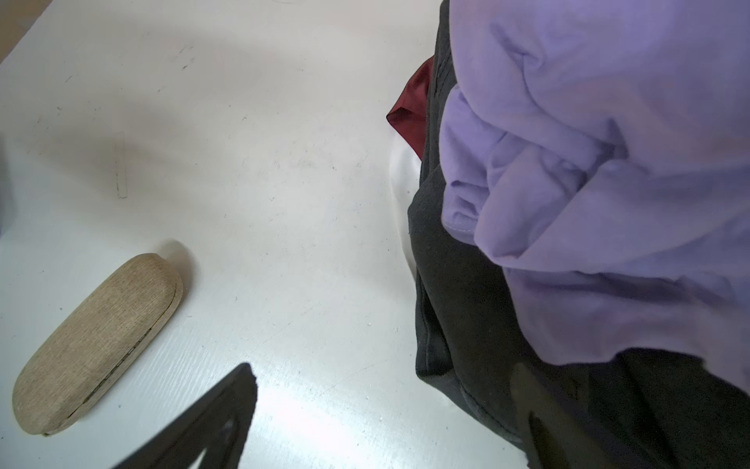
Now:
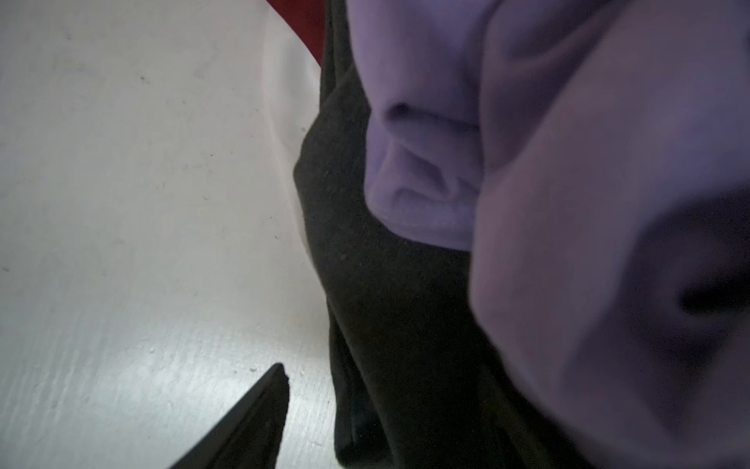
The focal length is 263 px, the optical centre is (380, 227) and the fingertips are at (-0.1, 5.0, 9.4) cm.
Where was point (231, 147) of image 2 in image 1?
[370, 200]
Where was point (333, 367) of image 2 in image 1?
[416, 321]
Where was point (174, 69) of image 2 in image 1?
[347, 163]
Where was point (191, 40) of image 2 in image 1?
[357, 149]
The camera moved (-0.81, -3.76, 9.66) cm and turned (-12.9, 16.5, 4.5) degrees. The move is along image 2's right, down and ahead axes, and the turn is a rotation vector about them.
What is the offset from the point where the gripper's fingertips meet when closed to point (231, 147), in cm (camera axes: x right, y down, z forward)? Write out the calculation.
Same point in image 1: (370, 200)
Lens distortion: small
With the camera's turn undone = (370, 200) rotated by (12.9, -16.5, -4.5) degrees = (283, 138)
Shift in x = 283 - 231 = 52 px
Pixels from centre = 283 - 380 = -97 px
Depth = (focal length × move right - pixels from centre × move ahead) / shift = (263 × (-0.81) - (-97) × 9.66) / 52 = (-213.03 - (-937.02)) / 52 = 723.99 / 52 = 13.9 cm
Right of the camera ≈ -7.9 cm
Down from the camera ≈ -4.0 cm
From the fingertips = (right, down, depth) - fingertips = (-7.9, -4.0, 13.9) - (-0.1, 5.0, 9.4) = (-7.8, -9.0, 4.5) cm
Between the fingers? no
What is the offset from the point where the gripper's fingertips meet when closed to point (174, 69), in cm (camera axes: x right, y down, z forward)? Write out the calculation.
Same point in image 1: (347, 163)
Lens distortion: small
With the camera's turn undone = (347, 163) rotated by (12.9, -16.5, -4.5) degrees = (249, 92)
Shift in x = 249 - 174 = 75 px
Pixels from centre = 249 - 380 = -131 px
Depth = (focal length × move right - pixels from centre × move ahead) / shift = (263 × (-0.81) - (-131) × 9.66) / 75 = (-213.03 - (-1265.46)) / 75 = 1052.43 / 75 = 14.0 cm
Right of the camera ≈ -11.0 cm
Down from the camera ≈ -7.9 cm
From the fingertips = (right, down, depth) - fingertips = (-11.0, -7.9, 14.0) - (-0.1, 5.0, 9.4) = (-10.9, -12.9, 4.6) cm
Between the fingers? no
